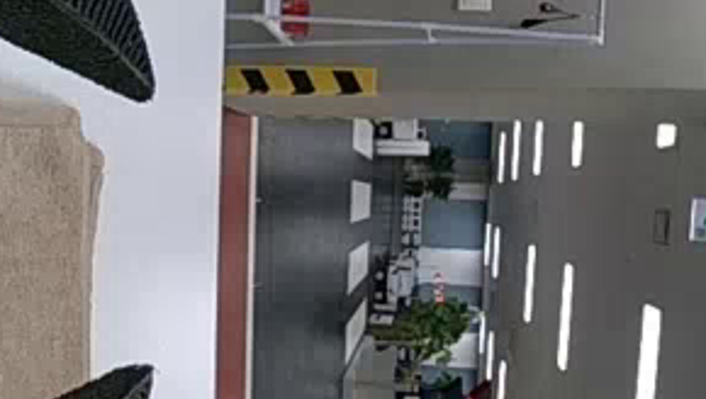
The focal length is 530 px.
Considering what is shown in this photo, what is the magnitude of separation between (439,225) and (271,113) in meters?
11.312

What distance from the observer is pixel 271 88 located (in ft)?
7.161

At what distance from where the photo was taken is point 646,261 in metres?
4.022

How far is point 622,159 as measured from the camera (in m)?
4.715

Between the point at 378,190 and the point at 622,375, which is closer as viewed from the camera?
the point at 622,375

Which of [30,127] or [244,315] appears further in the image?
[244,315]

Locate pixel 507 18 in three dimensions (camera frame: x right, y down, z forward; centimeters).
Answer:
(58.1, -68.1, 200.9)

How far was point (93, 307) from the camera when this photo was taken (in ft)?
1.307

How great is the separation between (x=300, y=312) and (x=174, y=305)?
13.441 feet

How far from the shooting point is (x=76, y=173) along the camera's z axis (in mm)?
348

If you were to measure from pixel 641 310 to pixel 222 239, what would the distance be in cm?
328.3

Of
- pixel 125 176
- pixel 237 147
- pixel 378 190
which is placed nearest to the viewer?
pixel 125 176

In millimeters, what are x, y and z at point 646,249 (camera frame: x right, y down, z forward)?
(2290, 390, 4038)

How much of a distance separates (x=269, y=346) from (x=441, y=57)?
2.471 m

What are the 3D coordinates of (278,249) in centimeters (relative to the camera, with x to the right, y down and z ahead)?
(-54.2, 36.7, 385.2)

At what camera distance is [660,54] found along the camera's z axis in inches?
75.17

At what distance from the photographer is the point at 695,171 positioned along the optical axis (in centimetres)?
333.9

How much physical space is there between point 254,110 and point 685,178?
2846 millimetres

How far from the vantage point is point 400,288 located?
32.312 feet

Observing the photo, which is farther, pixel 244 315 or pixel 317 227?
pixel 317 227

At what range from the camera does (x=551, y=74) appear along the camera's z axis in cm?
197.8

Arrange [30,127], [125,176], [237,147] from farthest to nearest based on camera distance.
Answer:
1. [237,147]
2. [125,176]
3. [30,127]

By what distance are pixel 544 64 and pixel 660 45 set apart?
0.411 meters
